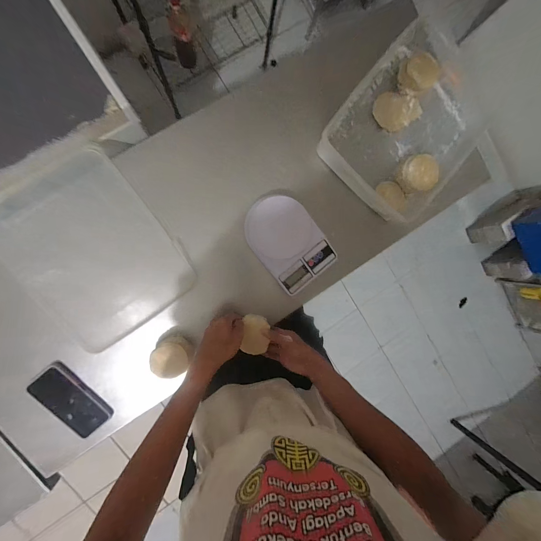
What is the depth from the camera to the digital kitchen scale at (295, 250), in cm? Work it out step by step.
Opposite edges: (257, 200), (315, 278)
Physical size across the line of sight ~ 21.6 cm
Size in pixels = sqrt((315 - 257)**2 + (278 - 200)**2) = 97 px
Focal length ~ 250 px
Distance from the camera = focal length * physical size / size in pixels = 250 * 21.6 / 97 = 55.7 cm
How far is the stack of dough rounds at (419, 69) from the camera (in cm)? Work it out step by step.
Opposite edges: (397, 73), (441, 73)
Physical size across the line of sight ~ 10.1 cm
Size in pixels = 441 - 397 = 44 px
Distance from the camera = focal length * physical size / size in pixels = 250 * 10.1 / 44 = 57.4 cm
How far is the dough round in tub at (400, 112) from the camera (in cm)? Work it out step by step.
Opposite edges: (372, 112), (422, 112)
Physical size across the line of sight ~ 12.0 cm
Size in pixels = 422 - 372 = 50 px
Distance from the camera = focal length * physical size / size in pixels = 250 * 12.0 / 50 = 60.0 cm
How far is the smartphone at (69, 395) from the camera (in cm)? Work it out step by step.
Opposite edges: (41, 373), (100, 427)
Physical size across the line of sight ~ 17.0 cm
Size in pixels = sqrt((100 - 41)**2 + (427 - 373)**2) = 80 px
Distance from the camera = focal length * physical size / size in pixels = 250 * 17.0 / 80 = 53.1 cm
